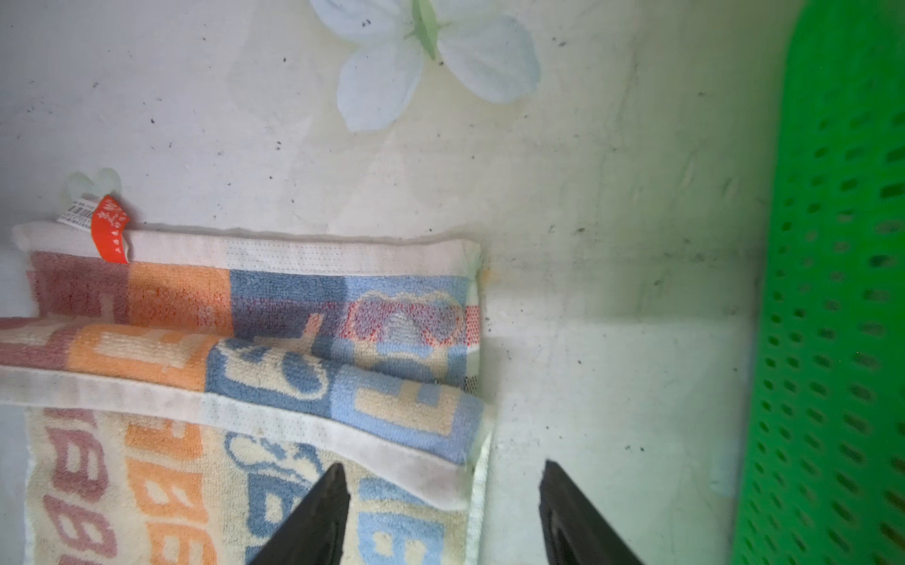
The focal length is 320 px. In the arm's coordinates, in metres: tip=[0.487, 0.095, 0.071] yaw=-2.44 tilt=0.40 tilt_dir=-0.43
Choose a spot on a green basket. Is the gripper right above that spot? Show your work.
Green basket: pixel (790, 511)
Going straight down, the gripper lands at: (455, 424)
Offset right in the picture ≈ 0.107 m
Offset up in the picture ≈ -0.012 m
Picture right, in the arm's axes = (cos(yaw), sin(yaw)) = (cos(-2.44), sin(-2.44)) = (-0.764, -0.645)
Picture up, in the arm's axes = (-sin(yaw), cos(yaw)) = (0.645, -0.764)
Move = offset right × picture right + offset up × picture up = 0.107 × (-0.764, -0.645) + (-0.012) × (0.645, -0.764) = (-0.089, -0.060) m
Goal = tip + move = (0.487, 0.095) + (-0.089, -0.060) = (0.398, 0.035) m
Length of the move = √((-0.089)² + (-0.060)²) = 0.107 m
Lined up (within 0.02 m)? 0.107 ≥ 0.02, so no
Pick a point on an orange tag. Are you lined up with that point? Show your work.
Orange tag: pixel (108, 220)
Going straight down, the gripper lands at: (455, 424)
Offset right in the picture ≈ -0.175 m
Offset up in the picture ≈ 0.080 m
Picture right, in the arm's axes = (cos(yaw), sin(yaw)) = (cos(-2.44), sin(-2.44)) = (-0.764, -0.645)
Picture up, in the arm's axes = (-sin(yaw), cos(yaw)) = (0.645, -0.764)
Move = offset right × picture right + offset up × picture up = -0.175 × (-0.764, -0.645) + 0.080 × (0.645, -0.764) = (0.185, 0.052) m
Goal = tip + move = (0.487, 0.095) + (0.185, 0.052) = (0.672, 0.147) m
Length of the move = √(0.185² + 0.052²) = 0.192 m
Lined up (within 0.02 m)? 0.192 ≥ 0.02, so no
